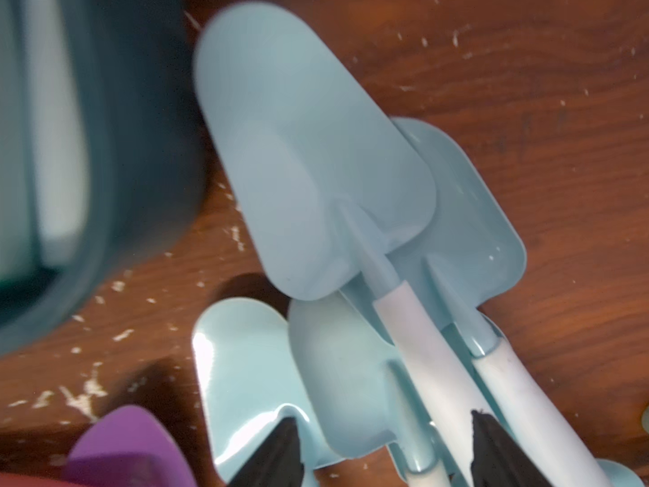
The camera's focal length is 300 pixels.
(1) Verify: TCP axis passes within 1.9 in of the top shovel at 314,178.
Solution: No
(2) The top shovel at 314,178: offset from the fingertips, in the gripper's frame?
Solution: 1.1 in left, 2.3 in up and 2.7 in forward
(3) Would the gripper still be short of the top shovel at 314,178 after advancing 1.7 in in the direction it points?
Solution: Yes
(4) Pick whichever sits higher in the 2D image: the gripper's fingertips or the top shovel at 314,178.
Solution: The top shovel at 314,178
